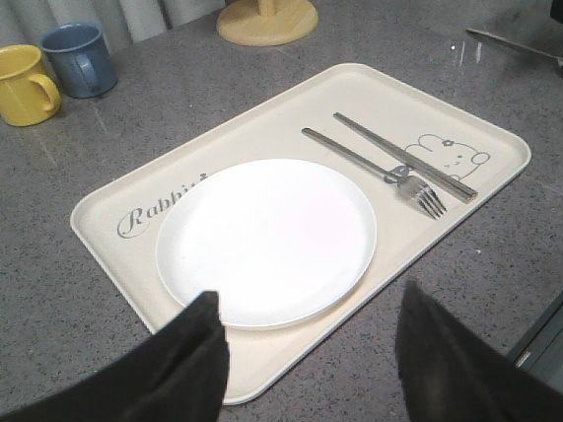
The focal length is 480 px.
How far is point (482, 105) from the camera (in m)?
0.54
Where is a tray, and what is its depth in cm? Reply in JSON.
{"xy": [116, 219], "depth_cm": 45.0}
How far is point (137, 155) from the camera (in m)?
0.52
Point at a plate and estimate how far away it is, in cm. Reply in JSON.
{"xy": [272, 234], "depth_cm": 41.9}
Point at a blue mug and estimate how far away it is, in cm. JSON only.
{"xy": [75, 48], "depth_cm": 55.7}
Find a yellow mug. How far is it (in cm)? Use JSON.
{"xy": [30, 94], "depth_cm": 54.9}
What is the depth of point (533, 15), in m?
0.67
